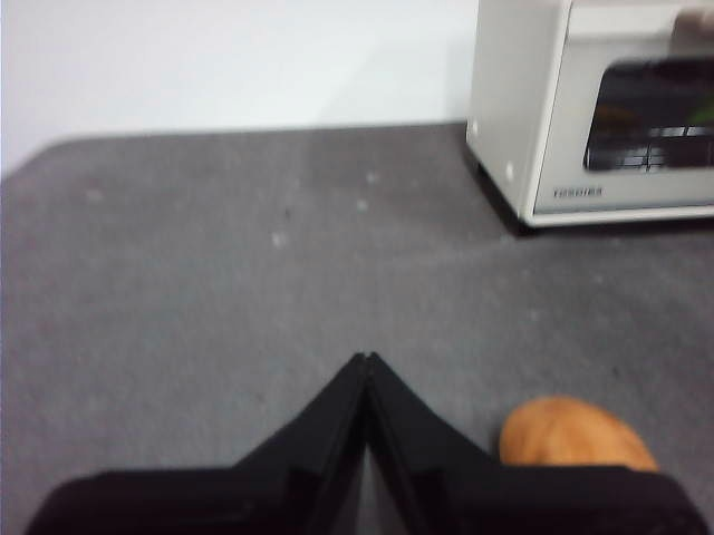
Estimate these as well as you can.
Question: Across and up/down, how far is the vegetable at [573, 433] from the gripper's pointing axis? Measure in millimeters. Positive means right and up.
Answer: (+86, -68)

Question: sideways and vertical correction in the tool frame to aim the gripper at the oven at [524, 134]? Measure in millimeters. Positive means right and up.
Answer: (+128, +29)

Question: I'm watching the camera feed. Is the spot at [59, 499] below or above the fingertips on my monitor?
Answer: below

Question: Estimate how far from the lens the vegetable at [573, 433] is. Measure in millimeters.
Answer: 212

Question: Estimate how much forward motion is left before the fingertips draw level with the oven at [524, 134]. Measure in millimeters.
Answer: 320

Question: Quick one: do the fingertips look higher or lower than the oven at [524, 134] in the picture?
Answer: lower

